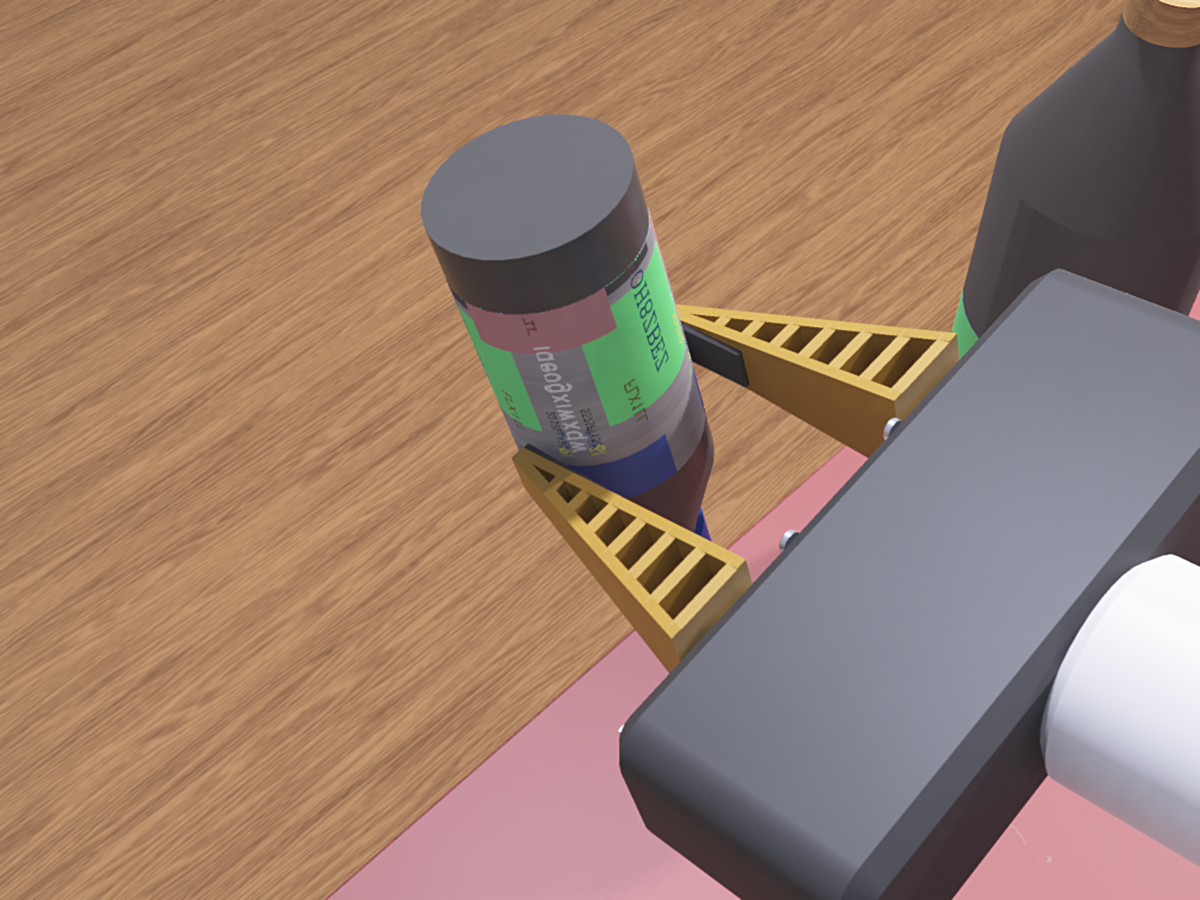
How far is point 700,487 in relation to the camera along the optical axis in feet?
1.21

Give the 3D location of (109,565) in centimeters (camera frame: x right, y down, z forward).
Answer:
(-52.5, 12.4, 165.3)

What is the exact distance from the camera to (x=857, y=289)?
6.278 feet

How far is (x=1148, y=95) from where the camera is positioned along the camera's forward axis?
52.8cm

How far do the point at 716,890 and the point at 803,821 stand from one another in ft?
1.32

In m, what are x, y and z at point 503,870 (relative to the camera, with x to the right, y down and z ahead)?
(-0.040, 0.176, 0.646)

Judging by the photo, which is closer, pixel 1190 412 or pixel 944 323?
pixel 1190 412

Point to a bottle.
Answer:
(574,307)

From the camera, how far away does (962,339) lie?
641 millimetres

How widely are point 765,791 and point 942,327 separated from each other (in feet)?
5.47

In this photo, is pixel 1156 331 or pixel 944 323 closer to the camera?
pixel 1156 331

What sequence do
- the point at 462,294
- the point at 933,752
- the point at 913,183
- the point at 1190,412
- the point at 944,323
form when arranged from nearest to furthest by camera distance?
the point at 933,752 → the point at 1190,412 → the point at 462,294 → the point at 944,323 → the point at 913,183

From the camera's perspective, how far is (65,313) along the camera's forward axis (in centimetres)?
188.8

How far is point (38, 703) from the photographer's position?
5.079 feet

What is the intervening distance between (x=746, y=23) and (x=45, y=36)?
40.05 inches

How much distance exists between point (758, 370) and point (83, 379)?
5.259ft

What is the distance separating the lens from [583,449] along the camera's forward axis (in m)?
0.34

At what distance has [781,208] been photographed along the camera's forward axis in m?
2.01
